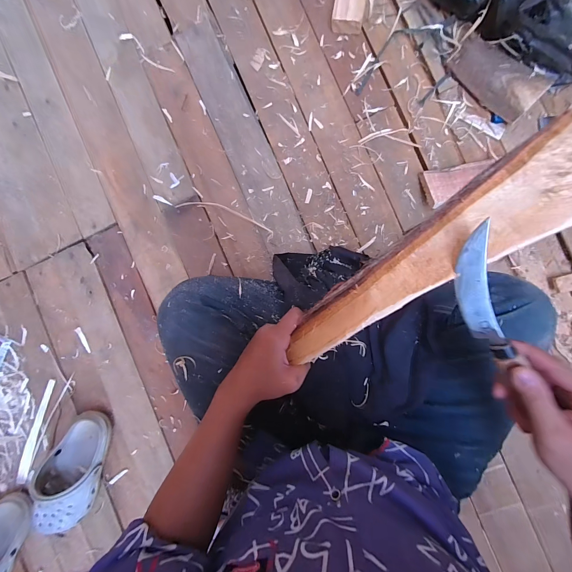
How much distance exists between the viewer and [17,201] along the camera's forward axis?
668 mm

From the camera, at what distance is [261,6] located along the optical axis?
1.955 feet

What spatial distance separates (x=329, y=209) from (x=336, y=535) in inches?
20.12

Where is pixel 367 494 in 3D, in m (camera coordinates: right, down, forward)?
(0.093, 0.239, 0.320)

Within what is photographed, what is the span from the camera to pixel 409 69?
558mm

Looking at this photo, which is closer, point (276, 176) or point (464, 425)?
point (464, 425)

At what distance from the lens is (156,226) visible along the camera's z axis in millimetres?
630

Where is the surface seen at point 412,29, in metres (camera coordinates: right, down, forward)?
(0.251, -0.509, 0.554)

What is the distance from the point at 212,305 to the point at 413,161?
0.488 meters

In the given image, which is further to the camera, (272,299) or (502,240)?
(272,299)

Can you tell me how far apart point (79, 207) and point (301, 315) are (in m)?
0.623

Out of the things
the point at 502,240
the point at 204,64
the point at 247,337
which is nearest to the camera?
the point at 502,240

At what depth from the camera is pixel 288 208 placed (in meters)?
0.591

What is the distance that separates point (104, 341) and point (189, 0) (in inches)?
30.83

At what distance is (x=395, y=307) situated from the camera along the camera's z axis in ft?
0.908

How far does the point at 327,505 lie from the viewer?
1.003 feet

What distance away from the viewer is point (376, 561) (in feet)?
0.809

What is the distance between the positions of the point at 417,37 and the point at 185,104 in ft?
1.631

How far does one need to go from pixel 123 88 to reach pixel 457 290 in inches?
30.87

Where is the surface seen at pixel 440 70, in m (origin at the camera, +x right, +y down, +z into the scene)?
(0.306, -0.426, 0.551)

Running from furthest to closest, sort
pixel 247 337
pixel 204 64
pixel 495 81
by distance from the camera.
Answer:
1. pixel 204 64
2. pixel 495 81
3. pixel 247 337

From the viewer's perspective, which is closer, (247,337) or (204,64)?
(247,337)

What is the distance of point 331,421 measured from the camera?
399 mm
